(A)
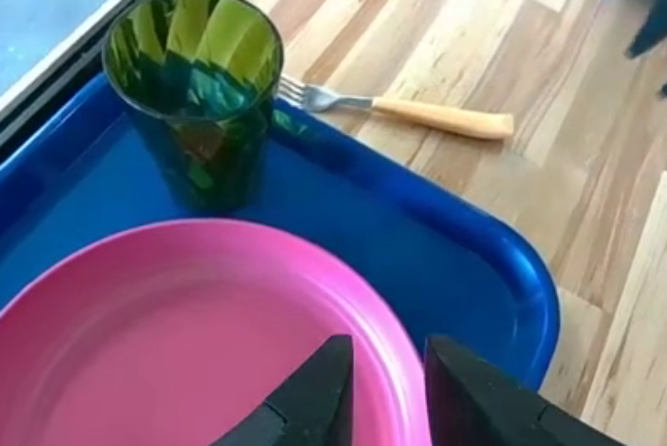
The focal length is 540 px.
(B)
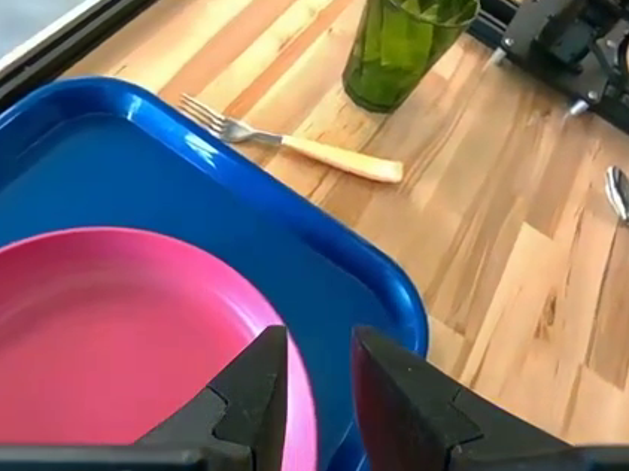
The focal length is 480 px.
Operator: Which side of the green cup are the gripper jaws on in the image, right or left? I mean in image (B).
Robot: Left
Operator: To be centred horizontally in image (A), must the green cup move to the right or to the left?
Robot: Right
